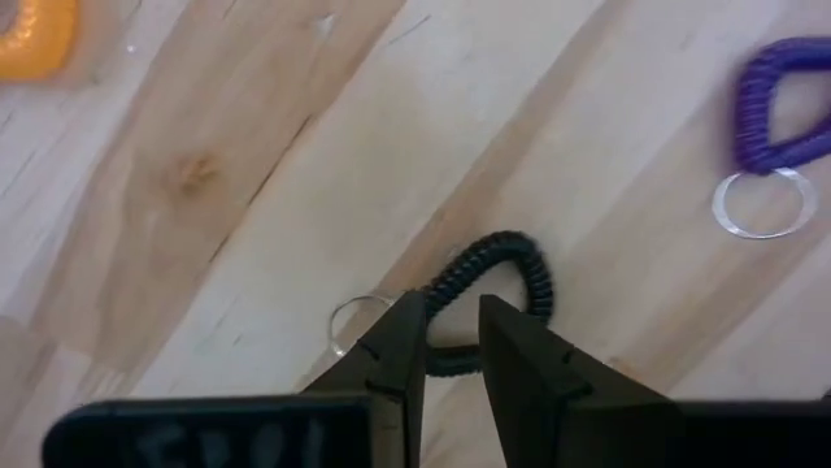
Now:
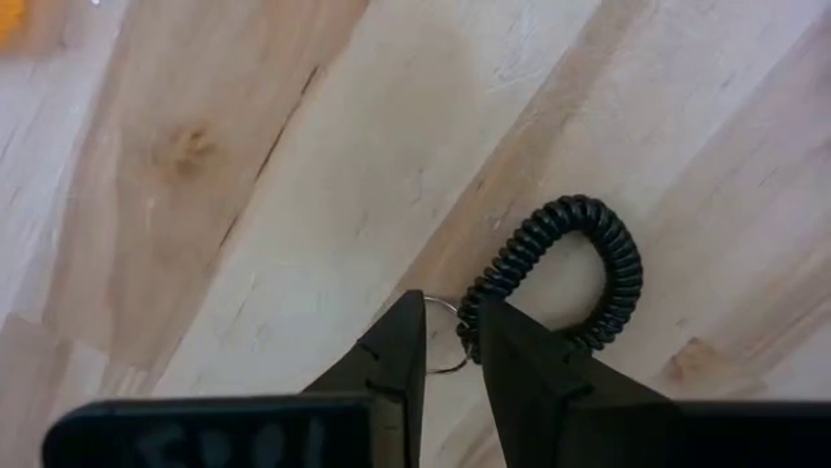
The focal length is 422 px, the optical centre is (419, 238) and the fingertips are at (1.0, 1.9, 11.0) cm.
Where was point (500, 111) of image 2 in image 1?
[459, 159]
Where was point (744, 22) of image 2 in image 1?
[648, 101]
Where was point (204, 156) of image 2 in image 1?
[206, 181]
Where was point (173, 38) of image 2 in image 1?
[193, 82]
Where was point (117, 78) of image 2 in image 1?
[138, 112]
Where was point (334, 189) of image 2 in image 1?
[317, 215]
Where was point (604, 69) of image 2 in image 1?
[541, 131]
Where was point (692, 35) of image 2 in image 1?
[610, 108]
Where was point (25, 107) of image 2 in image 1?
[50, 131]
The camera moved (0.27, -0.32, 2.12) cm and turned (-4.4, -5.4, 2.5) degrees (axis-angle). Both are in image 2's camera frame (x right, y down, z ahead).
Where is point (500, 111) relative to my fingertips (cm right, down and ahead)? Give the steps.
Same point in image 1: (459, 159)
Lens distortion: small
Corrected for the turn = (459, 159) rotated by (4.4, 5.4, -2.5) degrees = (496, 121)
Parallax in y = 121 - 111 = 10 px
Pixels from centre = 121 - 238 = -117 px
Depth = (focal length * move down - pixels from centre * move ahead) / parallax = (422 * (-0.32) - (-117) * 2.12) / 10 = (-135.04 - (-248.04)) / 10 = 113 / 10 = 11.3 cm
Right of the camera = (x - centre x) * depth / focal length = (500 - 419) * 11.3 / 422 = 2.2 cm
Down from the camera = (y - centre y) * depth / focal length = (111 - 238) * 11.3 / 422 = -3.4 cm
From the fingertips = (right, down, depth) - fingertips = (2.2, -3.4, 11.3) - (1.0, 1.9, 11.0) = (1.2, -5.3, 0.3) cm
If I closed now, would that point be between the fingertips? no
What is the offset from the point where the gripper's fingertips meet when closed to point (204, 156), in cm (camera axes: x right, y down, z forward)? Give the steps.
Same point in image 1: (206, 181)
Lens distortion: small
Corrected for the turn = (206, 181) rotated by (4.4, 5.4, -2.5) degrees = (249, 159)
Parallax in x = 249 - 204 = 45 px
Pixels from centre = 249 - 419 = -170 px
Depth = (focal length * move right - pixels from centre * move ahead) / parallax = (422 * 0.27 - (-170) * 2.12) / 45 = (113.94 - (-360.4)) / 45 = 474.34 / 45 = 10.5 cm
Right of the camera = (x - centre x) * depth / focal length = (204 - 419) * 10.5 / 422 = -5.3 cm
Down from the camera = (y - centre y) * depth / focal length = (156 - 238) * 10.5 / 422 = -2.0 cm
From the fingertips = (right, down, depth) - fingertips = (-5.3, -2.0, 10.5) - (1.0, 1.9, 11.0) = (-6.3, -3.9, -0.5) cm
If I closed now, would that point be between the fingertips? no
